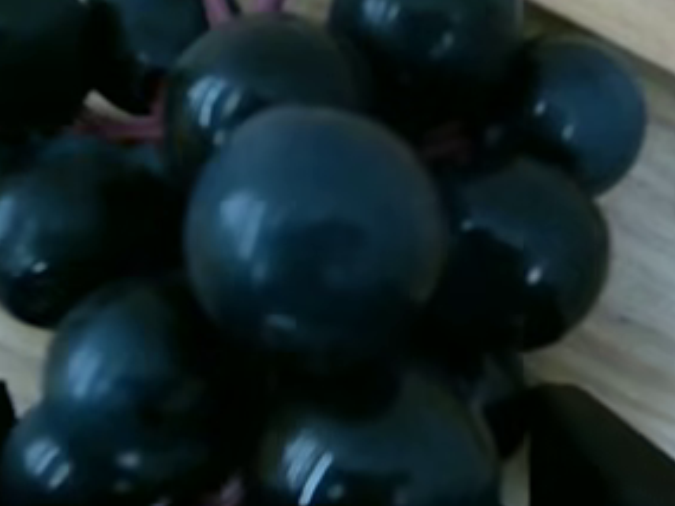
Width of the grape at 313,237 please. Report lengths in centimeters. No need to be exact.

2

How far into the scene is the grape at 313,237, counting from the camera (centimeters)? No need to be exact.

7

